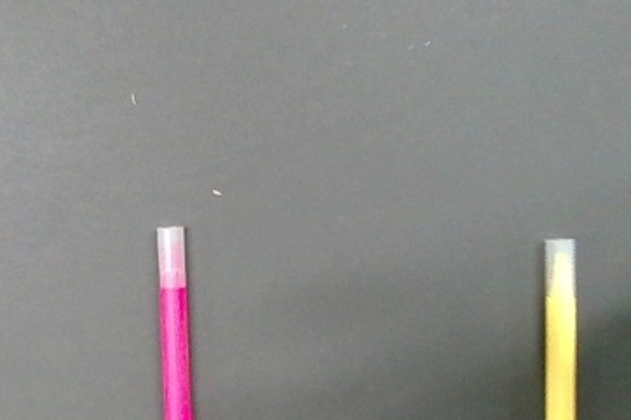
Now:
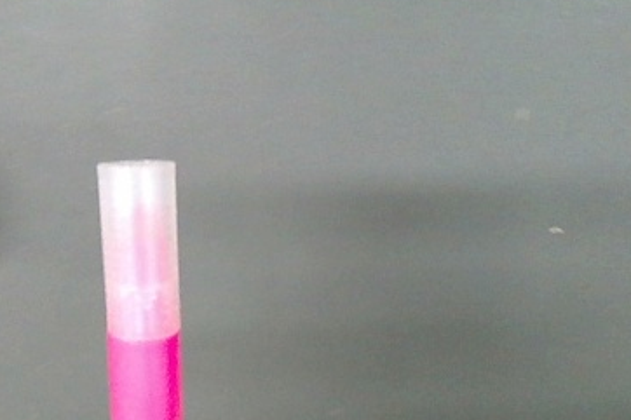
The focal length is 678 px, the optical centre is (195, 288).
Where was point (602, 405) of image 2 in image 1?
[351, 345]
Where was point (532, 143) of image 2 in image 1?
[157, 122]
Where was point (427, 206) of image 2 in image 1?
[89, 211]
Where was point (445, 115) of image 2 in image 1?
[66, 125]
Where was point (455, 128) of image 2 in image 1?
[81, 132]
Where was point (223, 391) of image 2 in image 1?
out of view
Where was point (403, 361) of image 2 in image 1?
[136, 368]
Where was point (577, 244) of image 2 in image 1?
[246, 198]
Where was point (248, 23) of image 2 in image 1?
out of view
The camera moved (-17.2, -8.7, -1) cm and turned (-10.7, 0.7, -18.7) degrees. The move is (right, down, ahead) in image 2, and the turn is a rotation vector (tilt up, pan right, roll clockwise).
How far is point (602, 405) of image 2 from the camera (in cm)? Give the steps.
Same point in image 1: (351, 345)
Lens distortion: small
Corrected for the turn = (351, 345) rotated by (10.7, -0.7, 18.7) degrees = (336, 266)
Disparity in x = 336 - 602 = -266 px
Pixels from centre = 336 - 195 = 141 px
Depth = (focal length * move right - pixels from centre * move ahead) / disparity = (678 * (-17.2) - 141 * (-1)) / (-266) = (-11661.6 - (-141)) / (-266) = -11520.6 / (-266) = 43.3 cm
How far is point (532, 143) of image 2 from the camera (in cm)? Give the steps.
Same point in image 1: (157, 122)
Lens distortion: small
Corrected for the turn = (157, 122) rotated by (10.7, -0.7, 18.7) degrees = (226, -23)
Disparity in x = 226 - 532 = -306 px
Pixels from centre = 226 - 195 = 31 px
Depth = (focal length * move right - pixels from centre * move ahead) / disparity = (678 * (-17.2) - 31 * (-1)) / (-306) = (-11661.6 - (-31)) / (-306) = -11630.6 / (-306) = 38.0 cm
